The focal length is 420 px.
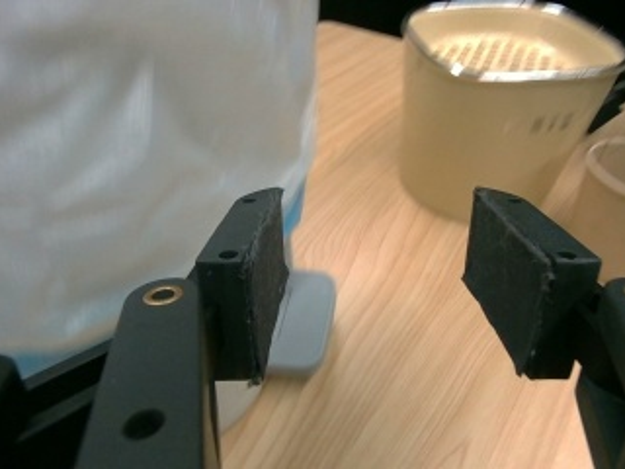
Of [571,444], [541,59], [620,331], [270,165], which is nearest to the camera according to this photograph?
[620,331]

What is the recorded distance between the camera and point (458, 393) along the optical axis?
0.798 feet

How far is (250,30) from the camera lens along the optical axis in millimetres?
115

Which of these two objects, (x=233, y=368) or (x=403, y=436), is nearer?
(x=233, y=368)

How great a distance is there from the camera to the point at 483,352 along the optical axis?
261mm

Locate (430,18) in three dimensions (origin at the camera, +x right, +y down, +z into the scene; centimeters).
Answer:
(9.7, -17.8, 33.9)

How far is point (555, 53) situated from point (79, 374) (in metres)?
0.39

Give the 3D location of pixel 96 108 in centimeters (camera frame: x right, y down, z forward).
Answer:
(-4.5, -2.7, 9.3)

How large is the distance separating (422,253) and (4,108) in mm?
282

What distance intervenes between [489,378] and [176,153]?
0.739 ft

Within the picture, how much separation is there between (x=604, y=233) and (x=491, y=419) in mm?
146

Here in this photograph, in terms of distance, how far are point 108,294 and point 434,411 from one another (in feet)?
0.64

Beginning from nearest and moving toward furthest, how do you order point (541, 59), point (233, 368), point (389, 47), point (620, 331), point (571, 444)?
point (620, 331) → point (233, 368) → point (571, 444) → point (541, 59) → point (389, 47)

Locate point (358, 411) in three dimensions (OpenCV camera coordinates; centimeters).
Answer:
(2.7, 10.1, 24.0)

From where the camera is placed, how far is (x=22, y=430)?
0.212 ft

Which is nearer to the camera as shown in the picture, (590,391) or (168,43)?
(590,391)

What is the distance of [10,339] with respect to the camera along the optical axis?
10.4 centimetres

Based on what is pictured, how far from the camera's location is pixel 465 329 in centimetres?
27.3

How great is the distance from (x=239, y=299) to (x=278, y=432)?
0.18m

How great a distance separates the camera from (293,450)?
22.9 cm

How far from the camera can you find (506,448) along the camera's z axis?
220 millimetres

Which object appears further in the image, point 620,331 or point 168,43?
point 168,43

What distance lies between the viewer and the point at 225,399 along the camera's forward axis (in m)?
0.22
